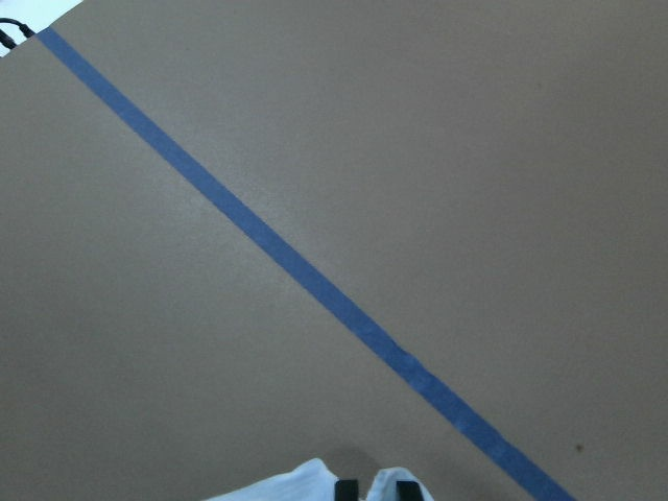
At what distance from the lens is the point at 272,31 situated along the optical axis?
0.27 meters

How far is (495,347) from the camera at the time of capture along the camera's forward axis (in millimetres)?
201

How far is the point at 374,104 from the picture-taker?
25.1 centimetres

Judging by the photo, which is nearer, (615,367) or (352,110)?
(615,367)

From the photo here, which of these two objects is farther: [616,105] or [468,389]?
[616,105]

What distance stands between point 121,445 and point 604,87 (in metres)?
0.28

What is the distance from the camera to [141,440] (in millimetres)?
192

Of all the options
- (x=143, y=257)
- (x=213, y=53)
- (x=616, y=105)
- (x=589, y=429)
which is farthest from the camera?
(x=213, y=53)

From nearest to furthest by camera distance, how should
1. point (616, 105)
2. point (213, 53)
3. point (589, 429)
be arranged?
point (589, 429)
point (616, 105)
point (213, 53)

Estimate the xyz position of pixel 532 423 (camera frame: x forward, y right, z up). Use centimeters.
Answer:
(18.9, 7.7, -6.8)

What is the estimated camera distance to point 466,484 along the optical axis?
18.2cm

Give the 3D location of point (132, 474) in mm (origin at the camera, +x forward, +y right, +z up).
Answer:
(187, -79, -88)

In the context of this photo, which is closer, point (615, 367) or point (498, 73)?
point (615, 367)

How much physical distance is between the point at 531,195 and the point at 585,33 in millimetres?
109

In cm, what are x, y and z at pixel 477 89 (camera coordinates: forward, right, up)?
(25.2, 7.4, 8.4)

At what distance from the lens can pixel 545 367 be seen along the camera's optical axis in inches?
7.74

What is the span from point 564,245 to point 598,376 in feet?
0.19

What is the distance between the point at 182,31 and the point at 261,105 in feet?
0.24

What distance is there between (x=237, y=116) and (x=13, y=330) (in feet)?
0.47

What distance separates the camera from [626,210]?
22.2 cm

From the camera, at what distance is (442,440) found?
188mm

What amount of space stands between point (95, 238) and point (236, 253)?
0.225 ft

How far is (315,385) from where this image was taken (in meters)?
0.20
